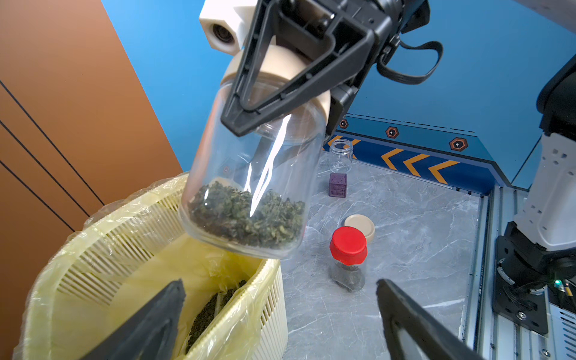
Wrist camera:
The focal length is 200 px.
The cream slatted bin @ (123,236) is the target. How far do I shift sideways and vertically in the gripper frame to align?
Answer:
Left 0.238 m, down 0.124 m
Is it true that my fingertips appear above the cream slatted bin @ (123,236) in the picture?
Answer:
No
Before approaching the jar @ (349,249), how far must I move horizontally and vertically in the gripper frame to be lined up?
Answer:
Right 0.127 m, down 0.197 m
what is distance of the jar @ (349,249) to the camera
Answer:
0.378 m
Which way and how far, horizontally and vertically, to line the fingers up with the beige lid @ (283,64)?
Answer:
Right 0.001 m, up 0.090 m
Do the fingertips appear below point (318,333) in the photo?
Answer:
No
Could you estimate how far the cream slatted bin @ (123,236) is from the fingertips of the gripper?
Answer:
0.317 m
